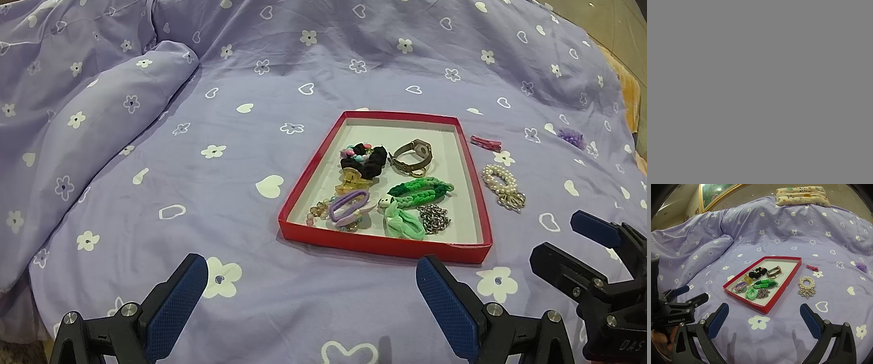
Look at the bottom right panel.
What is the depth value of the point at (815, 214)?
38 centimetres
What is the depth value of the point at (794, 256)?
41 centimetres
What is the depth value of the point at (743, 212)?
57 centimetres
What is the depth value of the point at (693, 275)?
47 centimetres
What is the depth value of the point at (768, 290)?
26 centimetres
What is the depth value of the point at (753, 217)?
55 centimetres
